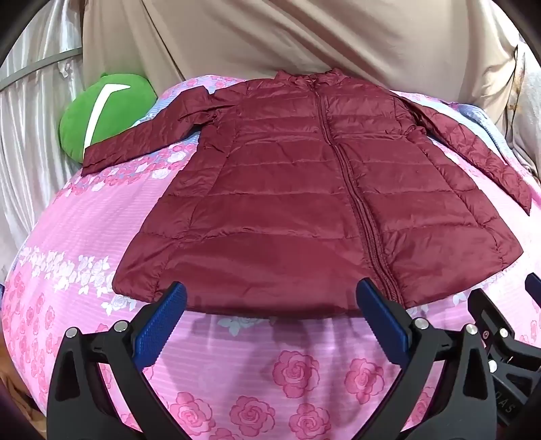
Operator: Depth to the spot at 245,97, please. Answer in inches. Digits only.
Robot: 18.4
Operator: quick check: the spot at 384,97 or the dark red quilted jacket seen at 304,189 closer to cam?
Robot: dark red quilted jacket seen at 304,189
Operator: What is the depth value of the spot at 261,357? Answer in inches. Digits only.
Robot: 5.5
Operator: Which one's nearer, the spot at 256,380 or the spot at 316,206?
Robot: spot at 256,380
